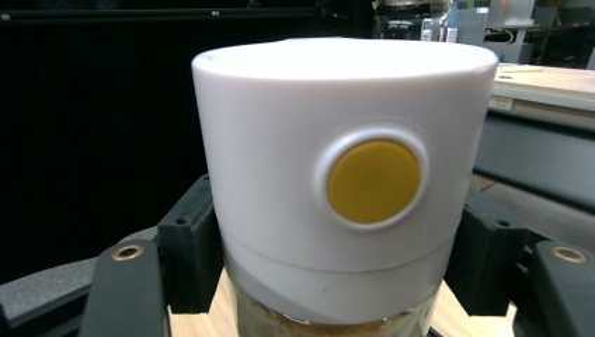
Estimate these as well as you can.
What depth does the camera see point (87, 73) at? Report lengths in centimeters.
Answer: 108.1
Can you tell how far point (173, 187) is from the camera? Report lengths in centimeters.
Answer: 141.6
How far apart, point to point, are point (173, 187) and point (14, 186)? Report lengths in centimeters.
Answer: 54.5
